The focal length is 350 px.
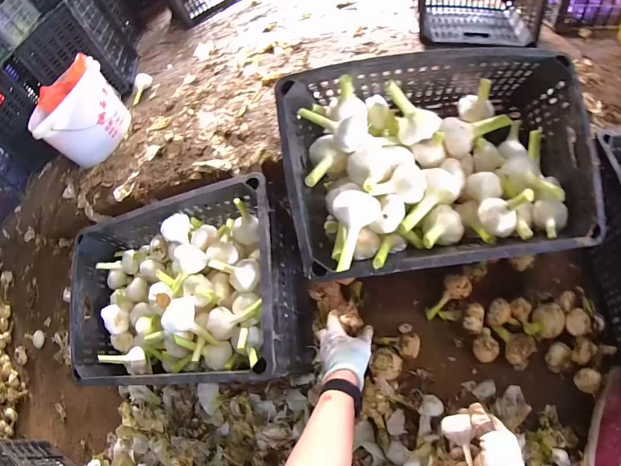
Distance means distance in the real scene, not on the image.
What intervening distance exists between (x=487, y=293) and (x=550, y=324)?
312 millimetres

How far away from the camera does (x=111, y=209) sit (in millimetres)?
787

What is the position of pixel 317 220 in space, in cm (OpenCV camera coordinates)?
(1.0, -2.1, 57.2)

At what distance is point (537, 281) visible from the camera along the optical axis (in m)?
0.560

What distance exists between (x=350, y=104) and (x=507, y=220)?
11.43 inches

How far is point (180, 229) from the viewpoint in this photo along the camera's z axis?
1.860ft

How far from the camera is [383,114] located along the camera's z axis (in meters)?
0.541

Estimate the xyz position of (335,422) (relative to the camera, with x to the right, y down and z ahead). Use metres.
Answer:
(0.024, 0.228, 0.384)

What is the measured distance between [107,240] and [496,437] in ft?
2.484

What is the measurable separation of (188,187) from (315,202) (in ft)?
1.158

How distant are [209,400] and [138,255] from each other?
310 mm

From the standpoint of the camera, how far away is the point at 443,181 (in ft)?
1.561

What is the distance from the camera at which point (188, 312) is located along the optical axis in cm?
50.4

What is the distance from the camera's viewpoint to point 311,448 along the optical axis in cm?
34.3

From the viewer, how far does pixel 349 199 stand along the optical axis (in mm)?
448

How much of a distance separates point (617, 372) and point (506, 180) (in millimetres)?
389

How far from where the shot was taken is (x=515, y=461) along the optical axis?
11.26 inches

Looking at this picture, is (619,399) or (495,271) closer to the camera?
(619,399)

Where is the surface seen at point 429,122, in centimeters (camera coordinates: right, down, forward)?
(17.9, -18.0, 51.5)
